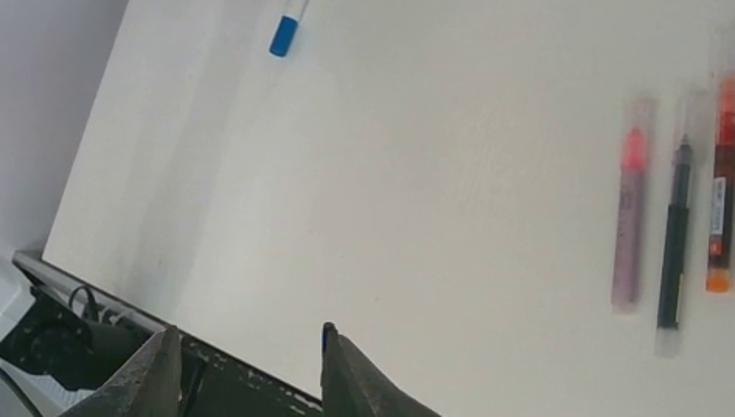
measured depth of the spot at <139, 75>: 74.6 cm
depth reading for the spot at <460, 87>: 49.0 cm
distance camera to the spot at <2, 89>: 76.0 cm
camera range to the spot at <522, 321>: 41.4 cm
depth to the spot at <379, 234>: 49.3 cm
